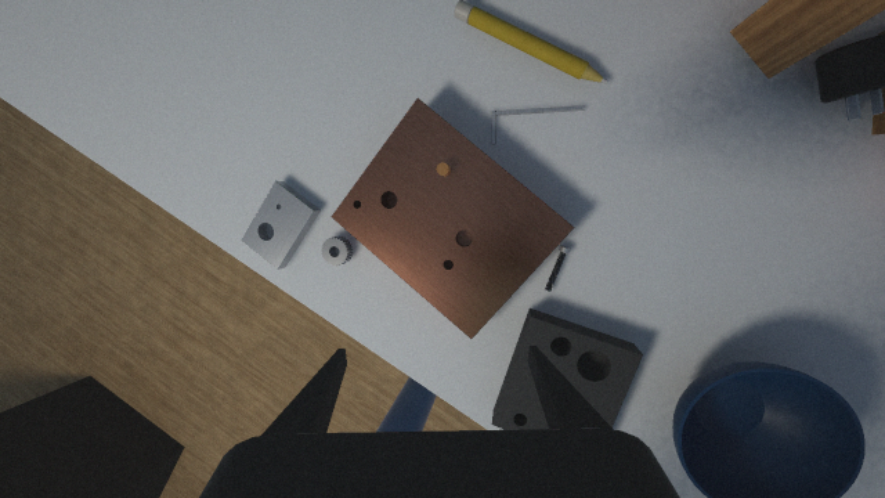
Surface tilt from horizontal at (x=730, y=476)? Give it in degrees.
56 deg
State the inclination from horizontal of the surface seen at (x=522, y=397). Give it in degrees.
0 deg
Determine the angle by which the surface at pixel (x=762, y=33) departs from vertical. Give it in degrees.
28 deg
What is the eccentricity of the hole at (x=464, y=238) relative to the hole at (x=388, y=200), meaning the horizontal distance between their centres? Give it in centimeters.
7 cm
